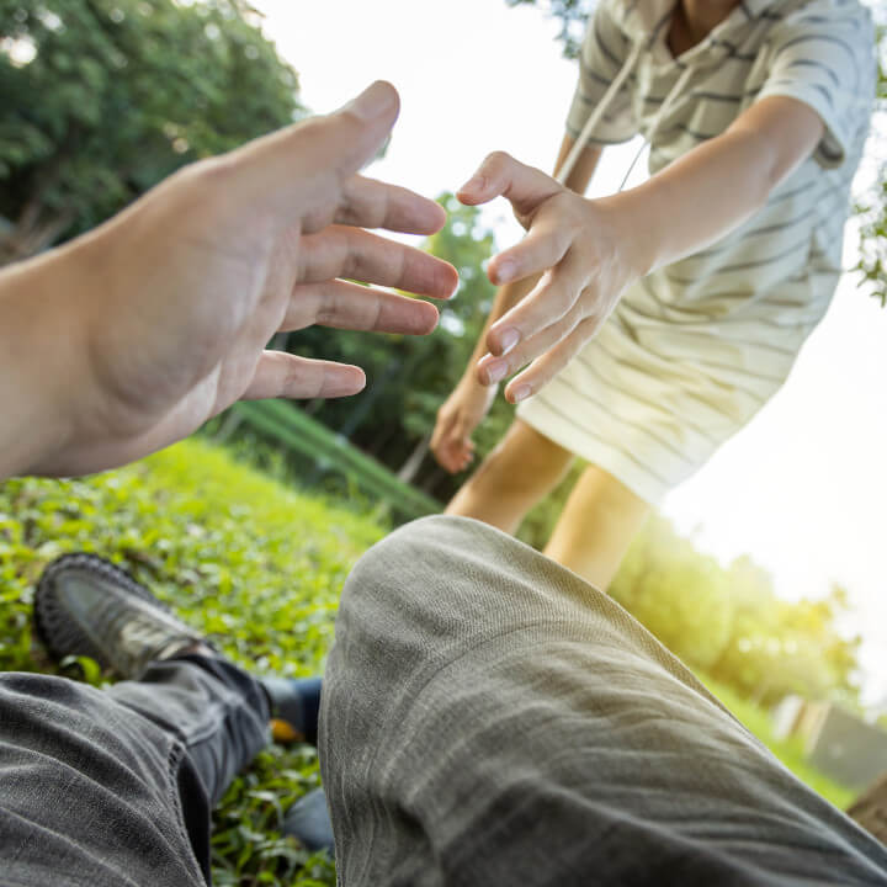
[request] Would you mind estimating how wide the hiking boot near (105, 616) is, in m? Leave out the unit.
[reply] 0.11
